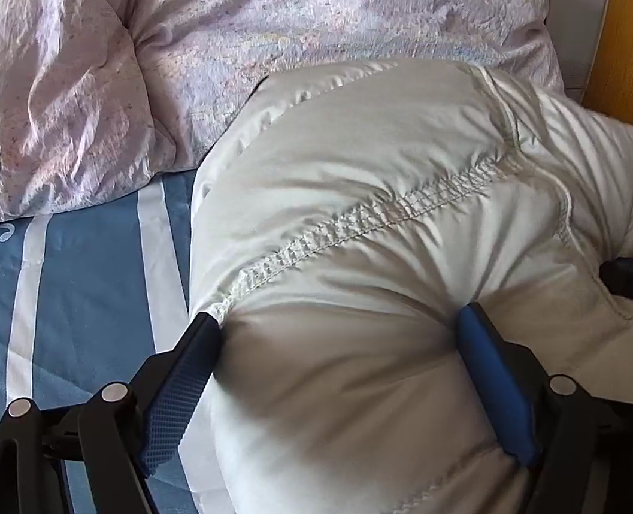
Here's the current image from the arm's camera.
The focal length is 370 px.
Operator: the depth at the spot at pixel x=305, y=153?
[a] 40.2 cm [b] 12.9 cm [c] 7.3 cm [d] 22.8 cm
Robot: b
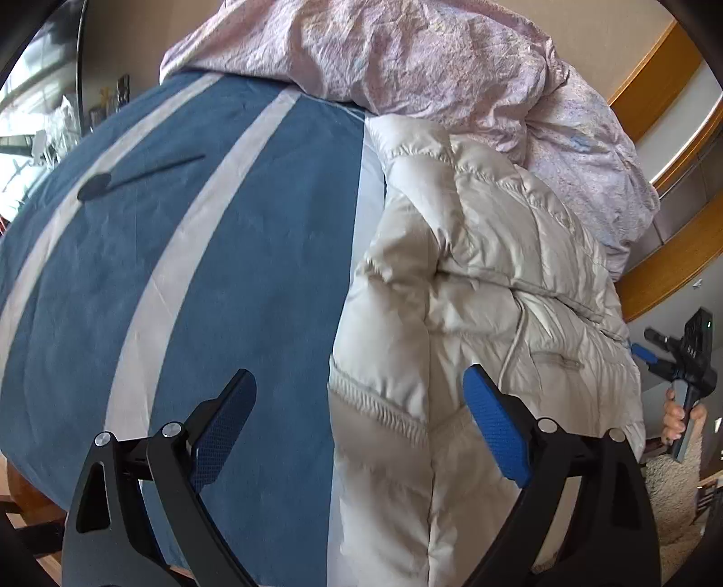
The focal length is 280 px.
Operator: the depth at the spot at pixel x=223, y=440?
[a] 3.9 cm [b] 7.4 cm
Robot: b
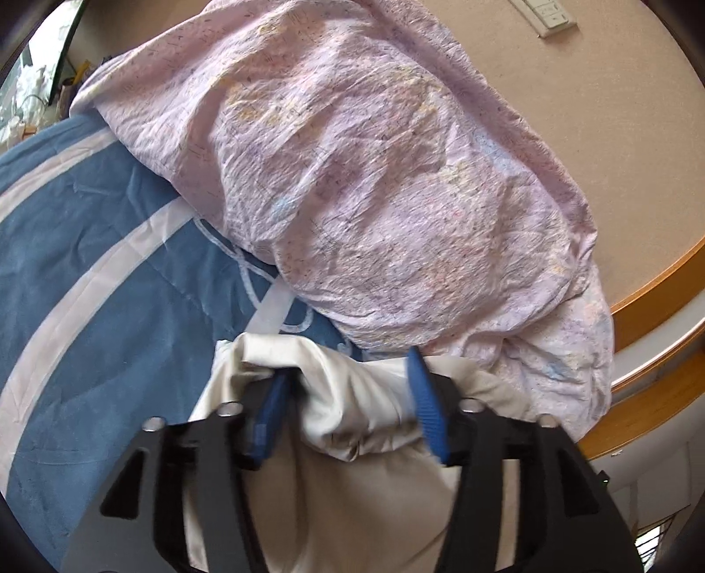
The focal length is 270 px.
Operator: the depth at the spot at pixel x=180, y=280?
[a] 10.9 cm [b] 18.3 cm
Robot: b
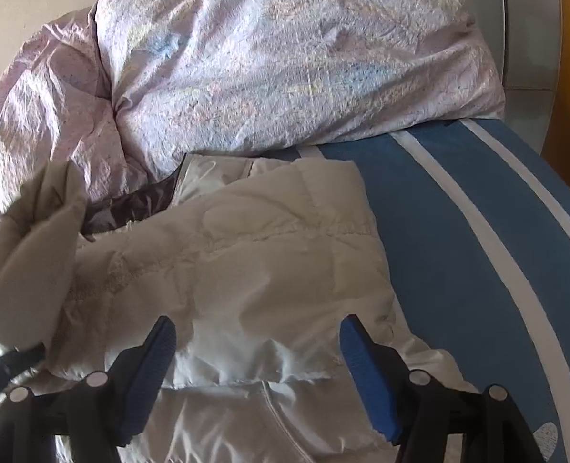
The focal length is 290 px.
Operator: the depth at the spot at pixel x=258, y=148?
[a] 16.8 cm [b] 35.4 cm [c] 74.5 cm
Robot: b
